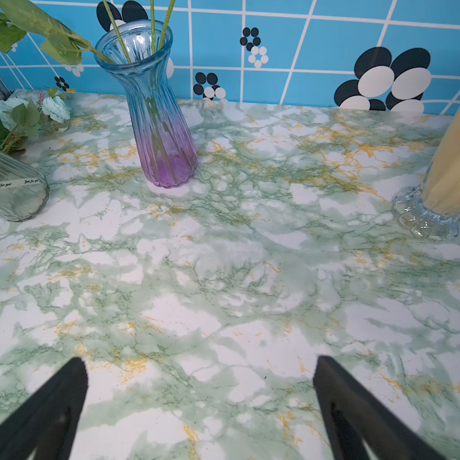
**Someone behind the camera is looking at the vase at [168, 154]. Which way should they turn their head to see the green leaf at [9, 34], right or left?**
left

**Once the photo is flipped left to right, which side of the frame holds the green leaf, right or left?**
right

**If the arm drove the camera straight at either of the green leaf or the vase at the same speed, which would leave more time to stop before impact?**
the vase

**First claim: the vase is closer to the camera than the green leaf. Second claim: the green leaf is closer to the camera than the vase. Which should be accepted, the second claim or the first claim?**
the second claim

